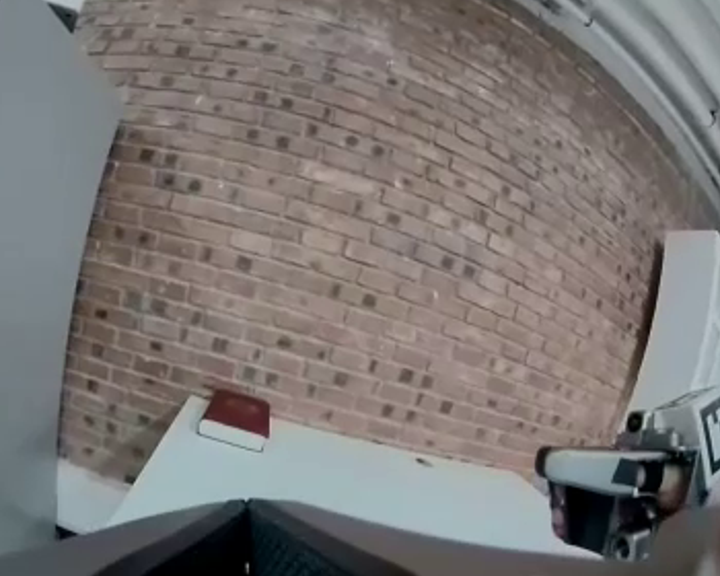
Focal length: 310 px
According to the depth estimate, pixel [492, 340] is 106 centimeters from the camera.
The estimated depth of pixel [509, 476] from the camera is 108 centimeters.
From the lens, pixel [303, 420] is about 85 centimeters away.
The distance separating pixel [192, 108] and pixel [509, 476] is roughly 163 centimeters.
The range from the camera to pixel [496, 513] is 75 centimeters.
